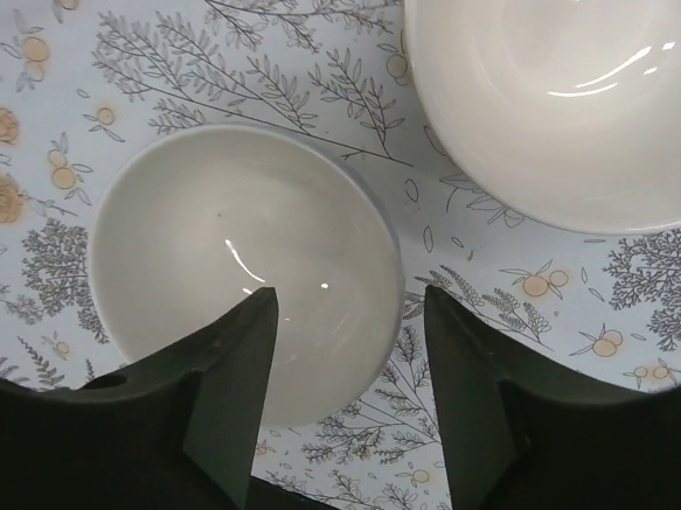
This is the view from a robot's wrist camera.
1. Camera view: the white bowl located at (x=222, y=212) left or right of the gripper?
left
